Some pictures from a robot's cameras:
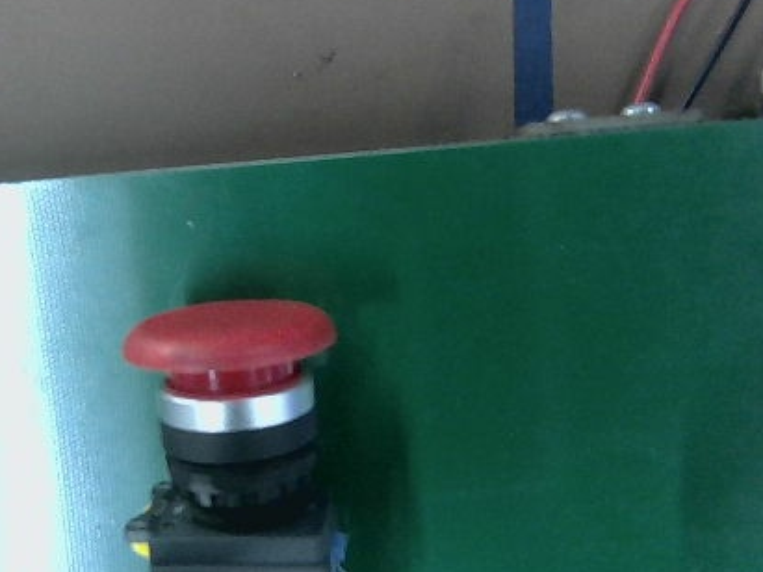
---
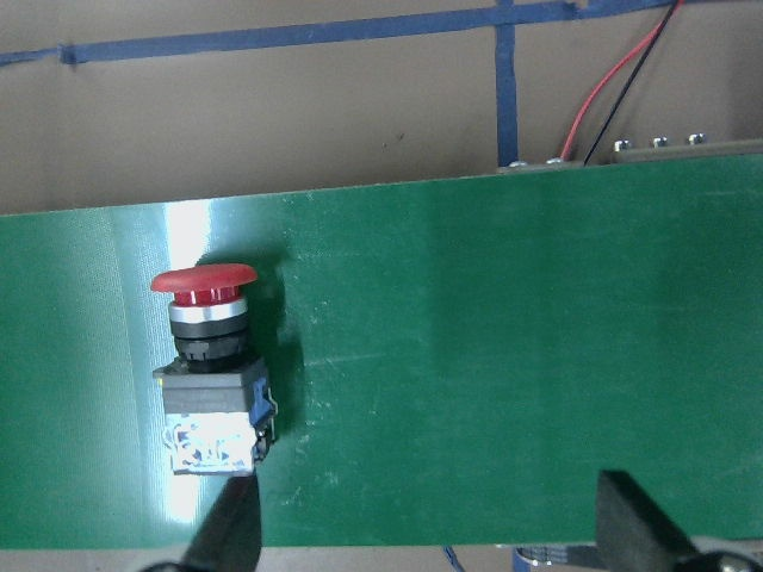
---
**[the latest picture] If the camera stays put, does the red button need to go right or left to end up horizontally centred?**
Right.

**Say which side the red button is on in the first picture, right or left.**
Left.

